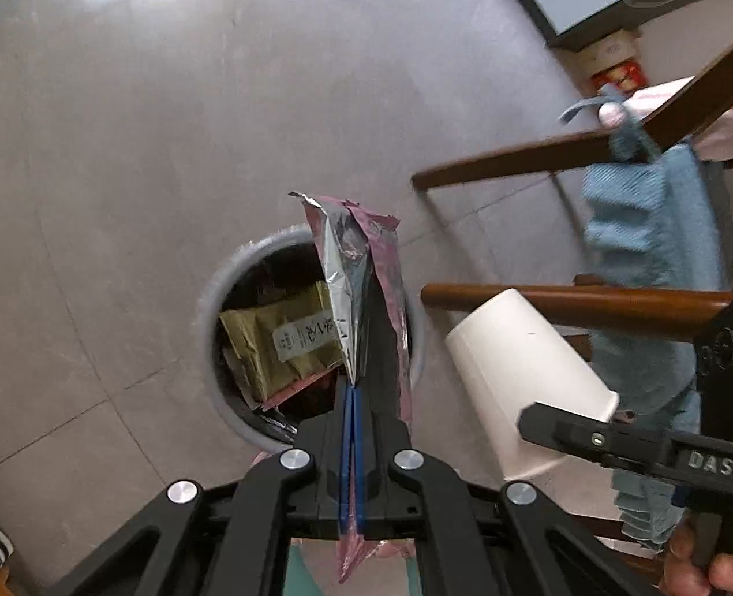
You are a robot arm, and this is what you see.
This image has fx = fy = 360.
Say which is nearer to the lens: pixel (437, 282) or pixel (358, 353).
pixel (358, 353)

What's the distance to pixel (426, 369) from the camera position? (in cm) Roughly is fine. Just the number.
65

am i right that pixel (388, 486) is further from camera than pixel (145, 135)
No

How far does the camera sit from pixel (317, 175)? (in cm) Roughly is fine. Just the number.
58

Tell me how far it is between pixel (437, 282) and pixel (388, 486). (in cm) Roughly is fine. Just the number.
61

